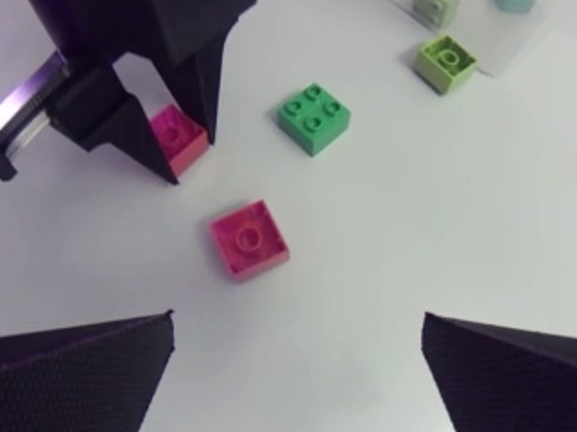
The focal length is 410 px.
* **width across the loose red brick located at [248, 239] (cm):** 3.5
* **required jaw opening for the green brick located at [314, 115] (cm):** 3.7
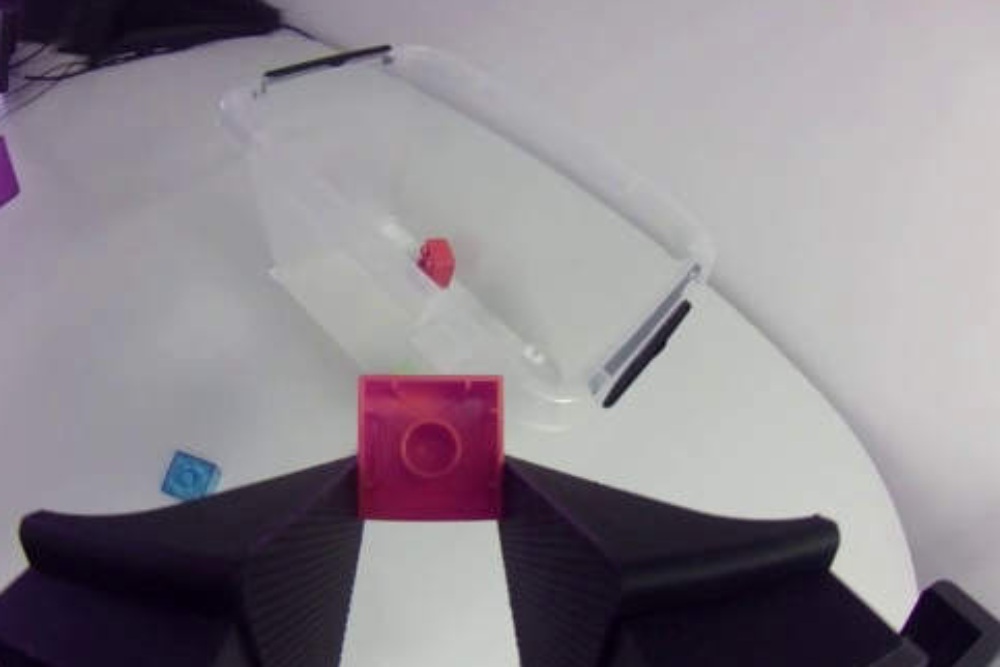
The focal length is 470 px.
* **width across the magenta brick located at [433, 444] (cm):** 3.2
